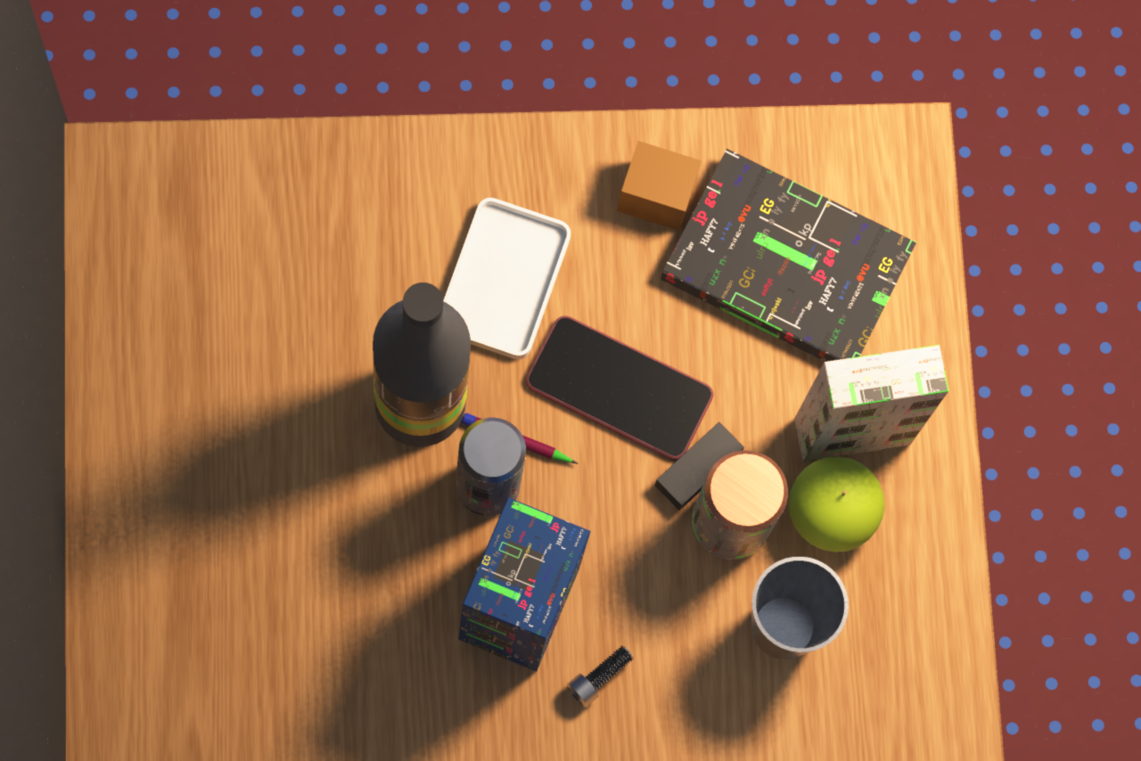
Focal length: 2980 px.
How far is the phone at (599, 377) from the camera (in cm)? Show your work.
Real size ≈ 14.7 cm
Opposite edges: (540, 348), (698, 426)
Apparent size = √((698 - 540)² + (426 - 348)²) = 176 px
Distance from the camera = focal length · real size / apparent size = 2980 · 14.7 / 176 = 248.9 cm
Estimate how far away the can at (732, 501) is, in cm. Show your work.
Real size ≈ 6.4 cm
Opposite edges: (702, 487), (775, 523)
Apparent size = √((775 - 702)² + (523 - 487)²) = 81 px
Distance from the camera = focal length · real size / apparent size = 2980 · 6.4 / 81 = 235.5 cm
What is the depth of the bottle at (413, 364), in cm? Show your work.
Real size ≈ 7.3 cm
Opposite edges: (373, 364), (469, 364)
Apparent size = 469 - 373 = 96 px
Distance from the camera = focal length · real size / apparent size = 2980 · 7.3 / 96 = 226.6 cm
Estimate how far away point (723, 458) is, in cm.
236.1
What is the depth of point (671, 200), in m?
2.483
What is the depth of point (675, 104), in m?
3.308
